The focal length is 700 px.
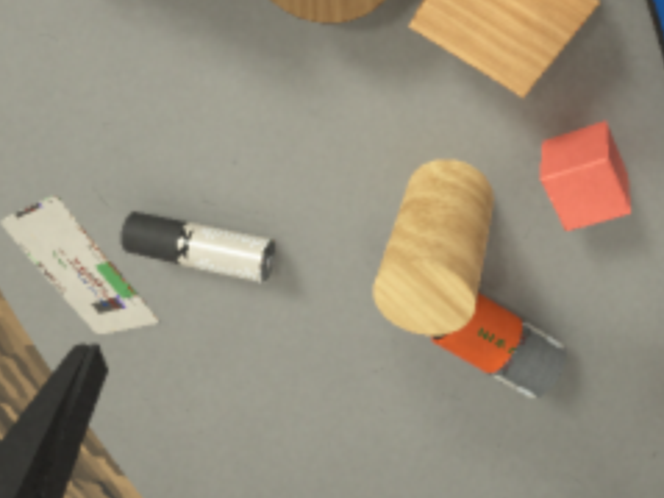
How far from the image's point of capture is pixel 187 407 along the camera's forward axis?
0.407 meters

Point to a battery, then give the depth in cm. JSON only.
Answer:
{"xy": [507, 349], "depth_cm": 26.1}

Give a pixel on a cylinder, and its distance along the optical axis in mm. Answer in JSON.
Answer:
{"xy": [437, 249], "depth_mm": 206}

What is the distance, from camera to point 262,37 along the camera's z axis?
0.745 feet

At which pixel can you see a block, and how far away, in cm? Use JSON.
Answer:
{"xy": [507, 1], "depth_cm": 17.1}

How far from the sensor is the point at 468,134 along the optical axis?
230mm

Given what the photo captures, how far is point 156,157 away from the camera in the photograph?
278mm

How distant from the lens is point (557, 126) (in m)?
0.218

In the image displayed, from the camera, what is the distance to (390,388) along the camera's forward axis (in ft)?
1.103
